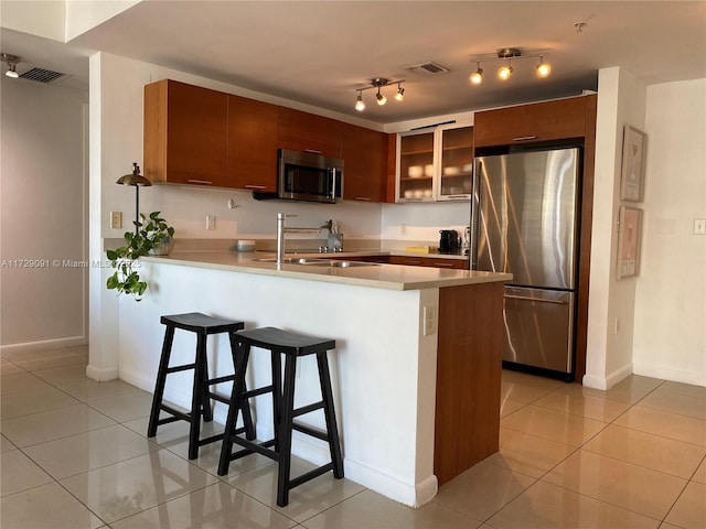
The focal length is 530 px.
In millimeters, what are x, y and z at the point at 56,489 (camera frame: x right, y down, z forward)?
(-1203, 917, 2135)

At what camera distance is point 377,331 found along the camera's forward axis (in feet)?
7.13

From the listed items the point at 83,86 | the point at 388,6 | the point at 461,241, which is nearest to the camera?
the point at 388,6

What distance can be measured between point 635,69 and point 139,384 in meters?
4.07

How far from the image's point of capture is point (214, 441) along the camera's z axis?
102 inches

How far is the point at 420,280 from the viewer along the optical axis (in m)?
2.07

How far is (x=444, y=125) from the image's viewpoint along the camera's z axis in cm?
515

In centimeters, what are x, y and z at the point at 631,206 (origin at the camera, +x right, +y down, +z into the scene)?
(211, -44, 398)

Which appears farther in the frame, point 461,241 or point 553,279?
point 461,241

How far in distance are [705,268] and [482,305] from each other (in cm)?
249

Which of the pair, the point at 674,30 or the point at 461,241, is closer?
the point at 674,30

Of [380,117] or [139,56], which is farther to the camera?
[380,117]

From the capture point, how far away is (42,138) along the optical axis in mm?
4398

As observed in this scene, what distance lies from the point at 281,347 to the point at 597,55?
283 cm

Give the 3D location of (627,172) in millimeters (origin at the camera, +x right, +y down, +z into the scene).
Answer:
(1990, -669, 3814)

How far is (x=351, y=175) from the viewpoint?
5184 millimetres

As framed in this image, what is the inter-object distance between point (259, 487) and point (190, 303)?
1342mm

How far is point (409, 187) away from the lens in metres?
5.49

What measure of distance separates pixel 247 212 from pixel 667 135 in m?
3.44

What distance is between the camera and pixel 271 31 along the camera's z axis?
10.3 ft

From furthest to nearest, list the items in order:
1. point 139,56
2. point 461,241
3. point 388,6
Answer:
point 461,241 → point 139,56 → point 388,6

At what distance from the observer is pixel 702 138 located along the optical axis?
3.87m

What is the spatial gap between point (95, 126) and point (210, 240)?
1205mm
